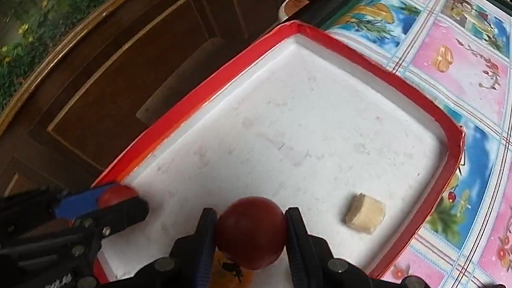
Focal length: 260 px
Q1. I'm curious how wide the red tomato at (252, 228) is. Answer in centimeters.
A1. 2.9

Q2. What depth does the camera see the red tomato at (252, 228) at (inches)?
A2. 3.9

